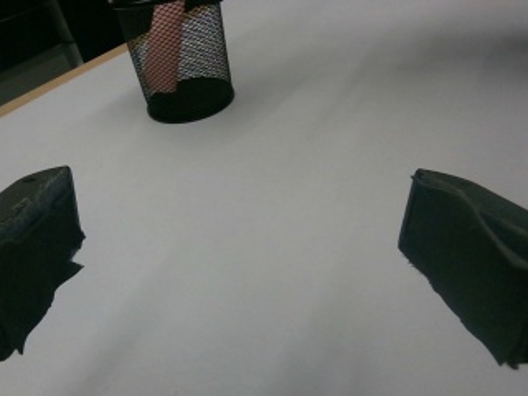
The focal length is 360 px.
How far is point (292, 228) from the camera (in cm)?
19.7
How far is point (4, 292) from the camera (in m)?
0.07
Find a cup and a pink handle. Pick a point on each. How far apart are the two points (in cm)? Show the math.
Cup: at (195, 56), depth ≈ 28.5 cm
Pink handle: at (164, 50), depth ≈ 27.7 cm
Difference in the image plane ≈ 2.4 cm
Depth difference = 28.5 - 27.7 = 0.8 cm
Distance = √(difference in the image plane² + depth difference²) = √(2.4² + 0.8²) = 2.5 cm
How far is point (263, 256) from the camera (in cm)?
18.5
